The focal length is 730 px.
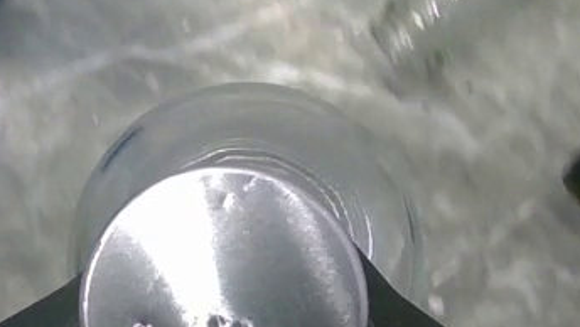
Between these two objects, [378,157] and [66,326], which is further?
[378,157]

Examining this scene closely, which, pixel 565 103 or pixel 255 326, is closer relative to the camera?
pixel 255 326

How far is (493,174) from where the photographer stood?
32.2 centimetres

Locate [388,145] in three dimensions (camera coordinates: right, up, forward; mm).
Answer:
(43, 8, 322)

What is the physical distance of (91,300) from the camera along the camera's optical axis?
0.083 m

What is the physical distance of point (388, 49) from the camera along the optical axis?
281mm

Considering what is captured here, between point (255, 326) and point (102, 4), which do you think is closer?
point (255, 326)

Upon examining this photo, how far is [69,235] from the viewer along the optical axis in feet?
1.065

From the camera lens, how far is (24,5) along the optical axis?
324 millimetres

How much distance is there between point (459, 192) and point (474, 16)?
82 mm

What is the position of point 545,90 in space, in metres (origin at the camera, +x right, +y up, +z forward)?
(0.111, 0.032, 0.320)

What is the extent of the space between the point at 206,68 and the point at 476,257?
144 millimetres

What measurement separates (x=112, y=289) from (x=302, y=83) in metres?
0.246

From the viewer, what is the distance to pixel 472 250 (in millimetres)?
323

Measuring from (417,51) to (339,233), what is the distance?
200 millimetres

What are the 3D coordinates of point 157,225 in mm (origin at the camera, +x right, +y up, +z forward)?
(-15, -7, 84)

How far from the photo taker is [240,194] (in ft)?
0.278

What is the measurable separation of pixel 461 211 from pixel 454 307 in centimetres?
4.2

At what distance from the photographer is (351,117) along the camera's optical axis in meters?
0.323

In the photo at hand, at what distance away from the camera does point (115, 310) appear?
0.083 meters

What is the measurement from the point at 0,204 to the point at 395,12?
0.193 meters
